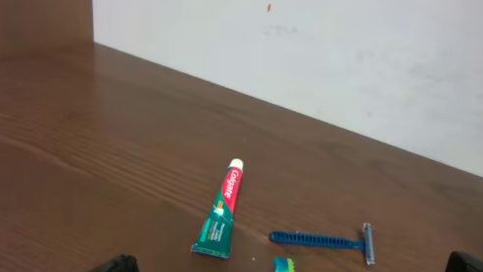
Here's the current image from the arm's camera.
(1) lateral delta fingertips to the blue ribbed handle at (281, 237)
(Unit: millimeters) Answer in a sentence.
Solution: With respect to the gripper tips, the lateral displacement of the blue ribbed handle is 4 mm to the left.
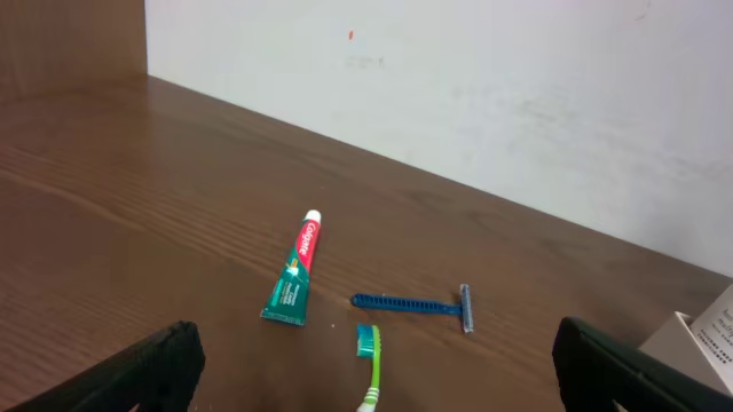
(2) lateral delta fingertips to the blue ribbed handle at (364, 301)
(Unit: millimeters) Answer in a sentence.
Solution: With respect to the gripper tips, the lateral displacement of the blue ribbed handle is 4 mm to the left.
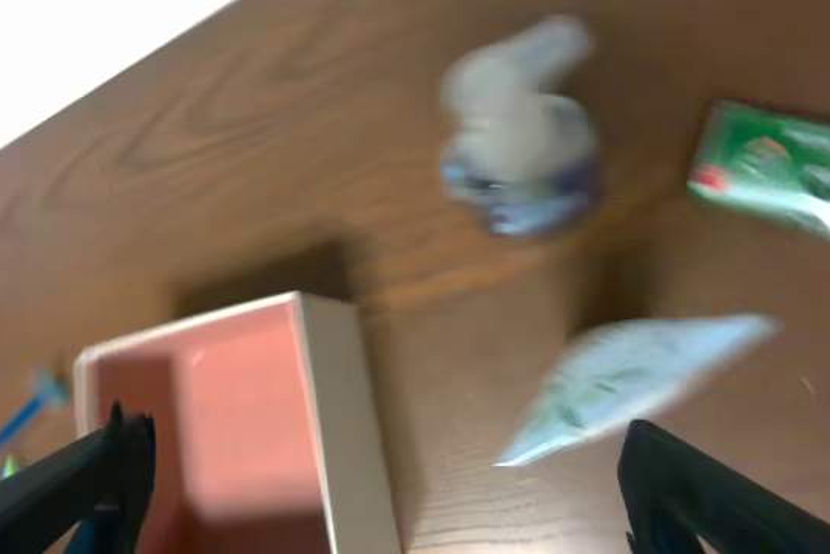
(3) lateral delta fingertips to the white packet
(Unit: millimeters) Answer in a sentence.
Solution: With respect to the gripper tips, the lateral displacement of the white packet is 73 mm to the right.
